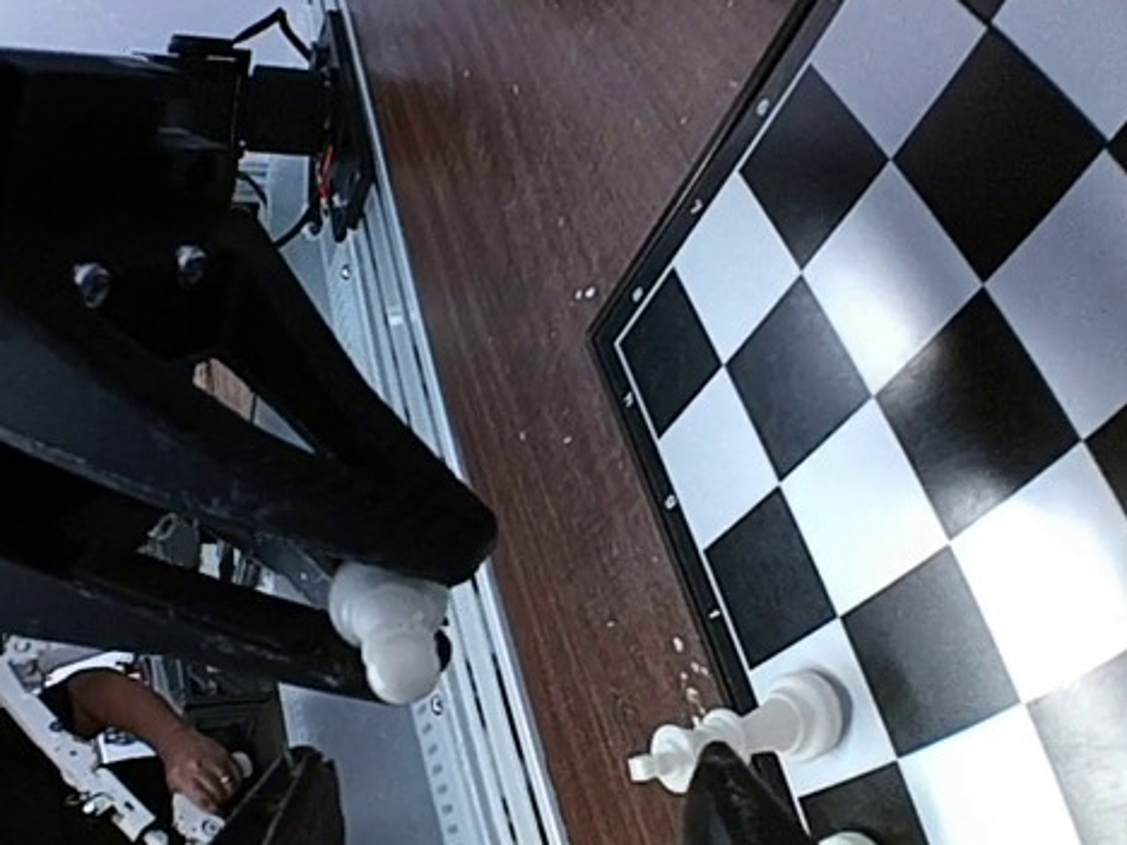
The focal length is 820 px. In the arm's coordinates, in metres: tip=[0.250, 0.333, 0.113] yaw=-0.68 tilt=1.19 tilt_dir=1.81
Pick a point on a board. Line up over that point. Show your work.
Board: at (923, 352)
Where the gripper would land: (917, 674)
Offset right in the picture ~ 0.006 m
Offset up in the picture ~ 0.059 m
Picture right, in the arm's axes = (cos(yaw), sin(yaw)) = (cos(-0.68), sin(-0.68)) = (0.778, -0.629)
Picture up, in the arm's axes = (-sin(yaw), cos(yaw)) = (0.629, 0.778)
Move = offset right * picture right + offset up * picture up = 0.006 * (0.778, -0.629) + 0.059 * (0.629, 0.778) = (0.042, 0.042) m
Goal = tip + move = (0.250, 0.333) + (0.042, 0.042) = (0.292, 0.375) m
Distance to move = sqrt(0.042**2 + 0.042**2) = 0.059 m
Already lined up (within 0.02 m)? 0.059 >= 0.02, so no
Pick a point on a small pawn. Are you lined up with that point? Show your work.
Small pawn: at (800, 721)
Where the gripper would land: (917, 674)
Offset right in the picture ~ -0.022 m
Offset up in the picture ~ -0.010 m
Picture right, in the arm's axes = (cos(yaw), sin(yaw)) = (cos(-0.68), sin(-0.68)) = (0.778, -0.629)
Picture up, in the arm's axes = (-sin(yaw), cos(yaw)) = (0.629, 0.778)
Move = offset right * picture right + offset up * picture up = -0.022 * (0.778, -0.629) + (-0.010) * (0.629, 0.778) = (-0.023, 0.006) m
Goal = tip + move = (0.250, 0.333) + (-0.023, 0.006) = (0.227, 0.339) m
Distance to move = sqrt((-0.023)**2 + 0.006**2) = 0.024 m
Lined up (within 0.02 m)? 0.024 >= 0.02, so no
